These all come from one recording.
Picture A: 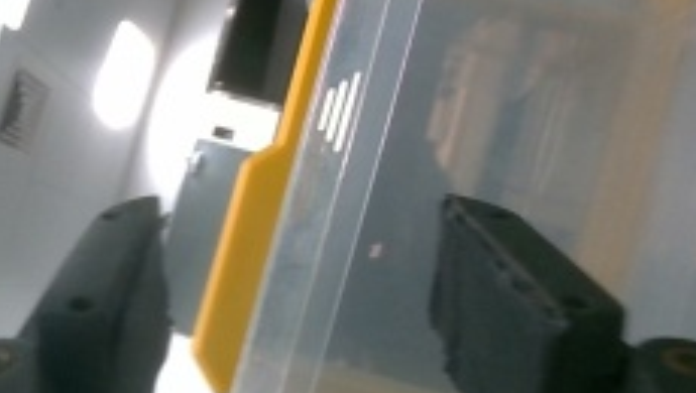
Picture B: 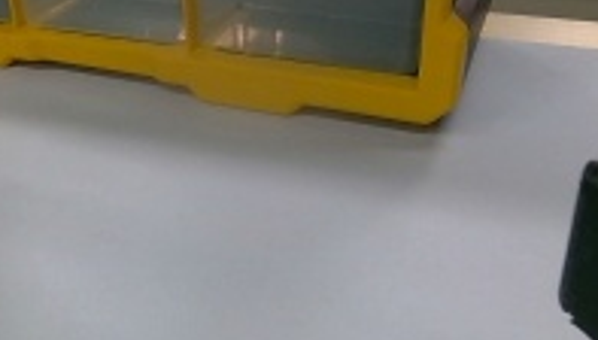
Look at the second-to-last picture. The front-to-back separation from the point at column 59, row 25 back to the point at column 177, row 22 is 3 feet.
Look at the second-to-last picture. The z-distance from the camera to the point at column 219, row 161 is 11 feet.
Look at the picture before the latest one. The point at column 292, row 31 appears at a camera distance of 11 feet.
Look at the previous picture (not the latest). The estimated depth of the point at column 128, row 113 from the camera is 12 feet.
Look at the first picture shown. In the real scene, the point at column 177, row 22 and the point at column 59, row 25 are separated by 3 feet, point to point.
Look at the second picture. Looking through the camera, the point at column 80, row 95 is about 1 foot away.
